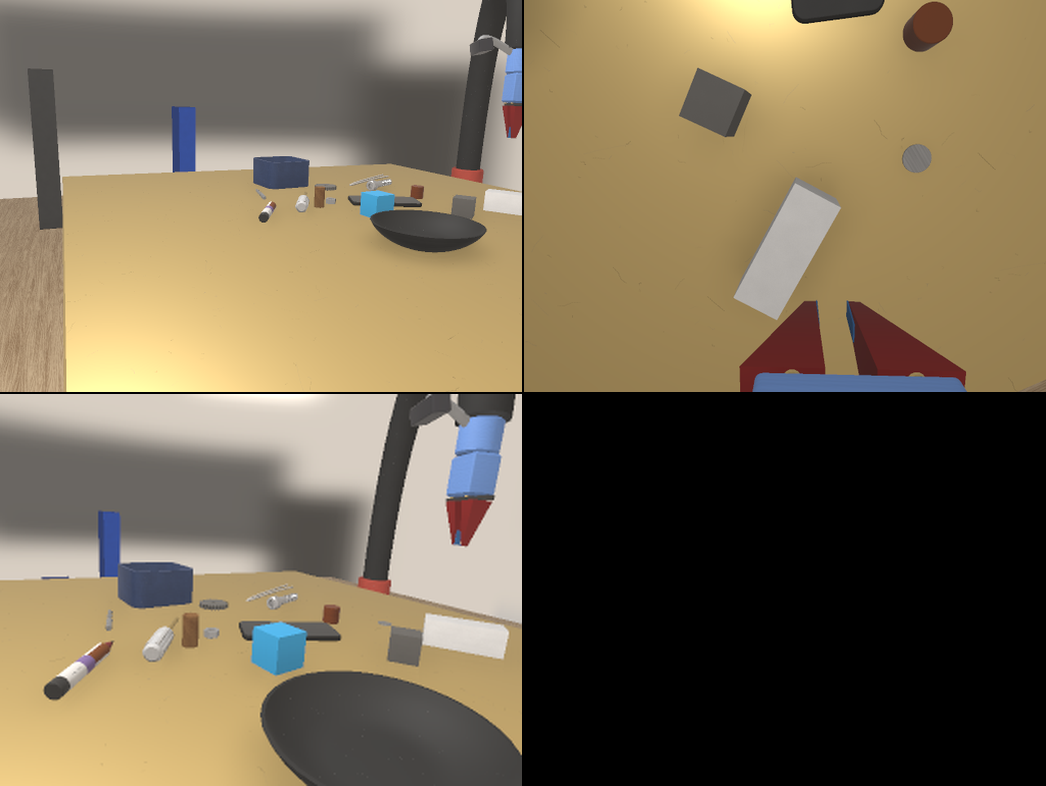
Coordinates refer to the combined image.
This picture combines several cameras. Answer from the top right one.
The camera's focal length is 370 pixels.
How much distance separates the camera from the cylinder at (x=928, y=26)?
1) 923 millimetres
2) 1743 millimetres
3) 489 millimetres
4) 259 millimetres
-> 4)
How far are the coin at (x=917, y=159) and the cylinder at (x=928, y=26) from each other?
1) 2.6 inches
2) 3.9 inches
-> 2)
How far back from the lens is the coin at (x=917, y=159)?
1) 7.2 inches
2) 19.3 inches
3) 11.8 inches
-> 3)
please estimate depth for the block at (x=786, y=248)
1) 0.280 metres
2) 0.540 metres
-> 1)
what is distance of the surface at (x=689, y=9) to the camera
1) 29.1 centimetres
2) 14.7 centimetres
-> 1)
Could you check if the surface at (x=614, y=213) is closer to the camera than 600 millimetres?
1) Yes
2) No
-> 1)
